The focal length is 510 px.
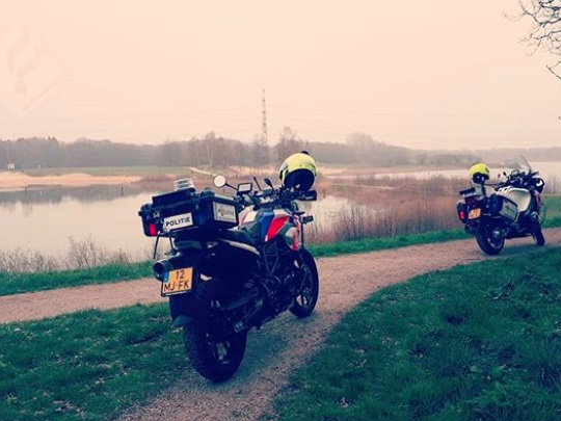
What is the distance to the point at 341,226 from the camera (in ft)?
49.6

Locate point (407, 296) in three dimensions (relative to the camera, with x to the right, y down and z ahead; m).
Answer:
(1.54, 1.05, 6.19)

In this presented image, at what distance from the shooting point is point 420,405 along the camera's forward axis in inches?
135

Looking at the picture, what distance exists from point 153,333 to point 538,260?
18.5ft

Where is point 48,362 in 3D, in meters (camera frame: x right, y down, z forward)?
(-2.14, 1.39, 4.67)

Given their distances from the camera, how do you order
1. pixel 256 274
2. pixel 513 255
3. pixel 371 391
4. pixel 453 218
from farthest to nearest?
1. pixel 453 218
2. pixel 513 255
3. pixel 256 274
4. pixel 371 391

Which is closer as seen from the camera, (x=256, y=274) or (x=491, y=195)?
(x=256, y=274)

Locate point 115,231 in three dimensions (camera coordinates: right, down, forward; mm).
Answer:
(-5693, 719, 17554)

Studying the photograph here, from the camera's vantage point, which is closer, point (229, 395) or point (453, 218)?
point (229, 395)

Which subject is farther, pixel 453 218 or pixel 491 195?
pixel 453 218

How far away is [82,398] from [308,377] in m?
1.76

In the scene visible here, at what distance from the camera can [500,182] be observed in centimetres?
1012

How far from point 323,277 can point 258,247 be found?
3360mm

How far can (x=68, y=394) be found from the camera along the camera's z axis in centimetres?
399

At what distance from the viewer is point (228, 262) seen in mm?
4388

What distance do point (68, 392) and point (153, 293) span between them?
3.54 metres

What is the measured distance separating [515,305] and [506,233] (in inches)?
174

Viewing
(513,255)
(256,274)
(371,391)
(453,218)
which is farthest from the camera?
(453,218)

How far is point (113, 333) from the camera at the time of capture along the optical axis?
538cm

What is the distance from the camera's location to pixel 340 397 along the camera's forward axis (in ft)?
12.2

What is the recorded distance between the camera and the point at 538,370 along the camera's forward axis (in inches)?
145

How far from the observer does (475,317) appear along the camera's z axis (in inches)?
194

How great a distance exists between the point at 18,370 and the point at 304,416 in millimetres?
2675
